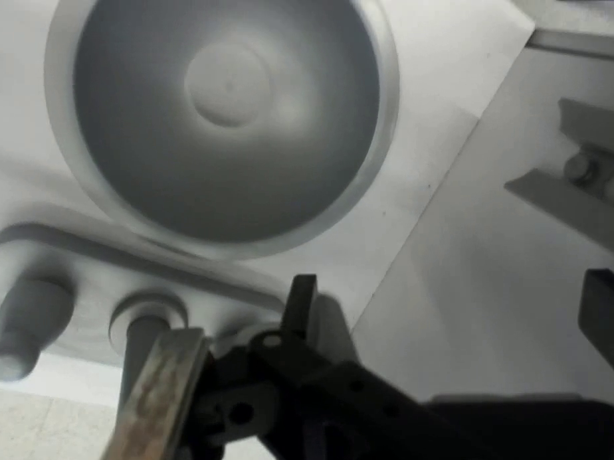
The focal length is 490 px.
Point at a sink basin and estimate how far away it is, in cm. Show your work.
Pixel: (221, 98)
Edge pixels: (52, 129), (393, 129)
Span in the image = 393 − 52 = 341 px
Actual span ≈ 16.5 cm
Distance = focal length × actual span ÷ span in the image = 490 × 16.5 ÷ 341 = 23.7 cm
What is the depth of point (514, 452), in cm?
8.1
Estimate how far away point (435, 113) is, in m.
0.28
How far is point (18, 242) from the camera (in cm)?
23.0
